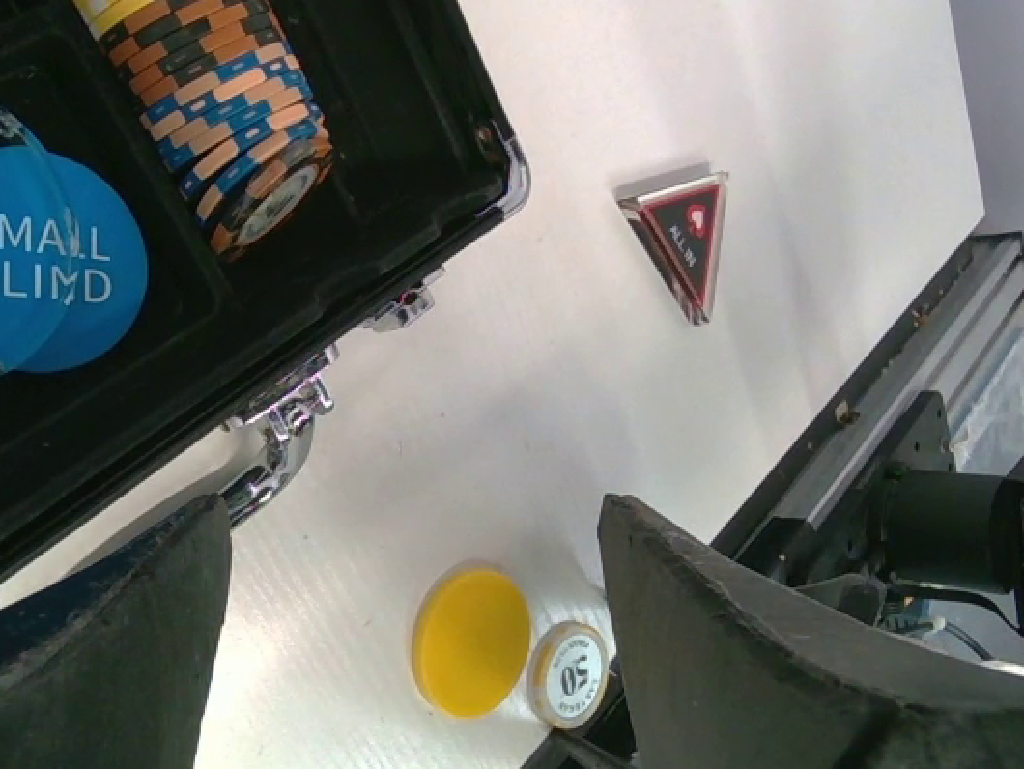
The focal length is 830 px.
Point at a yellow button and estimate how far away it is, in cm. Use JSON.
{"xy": [472, 626], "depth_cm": 28.1}
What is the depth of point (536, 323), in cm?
30.4
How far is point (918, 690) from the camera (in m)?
0.06
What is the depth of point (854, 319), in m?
0.47
